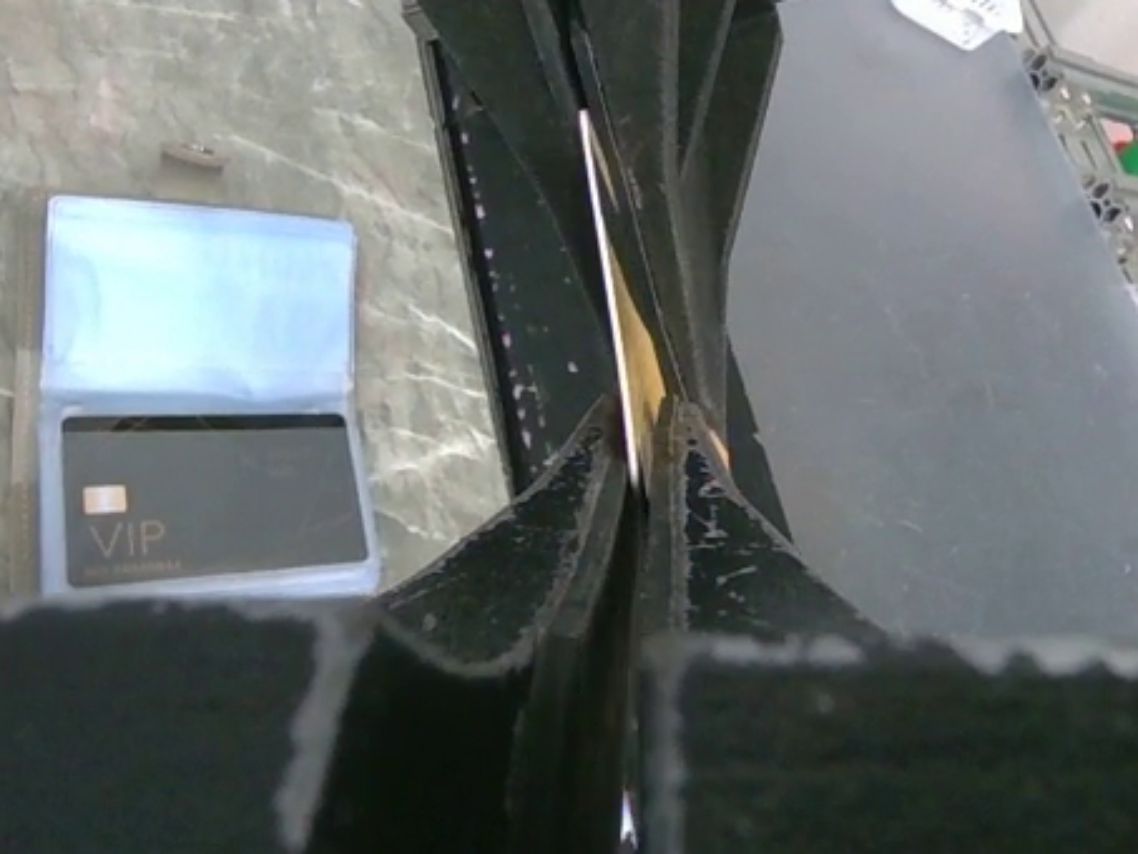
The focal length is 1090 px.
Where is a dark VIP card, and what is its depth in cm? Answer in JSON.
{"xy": [209, 501], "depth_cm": 33.0}
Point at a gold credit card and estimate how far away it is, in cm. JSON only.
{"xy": [621, 317], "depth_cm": 15.5}
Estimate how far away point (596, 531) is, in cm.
9.6
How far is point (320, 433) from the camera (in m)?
0.361
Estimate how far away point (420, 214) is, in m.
0.448
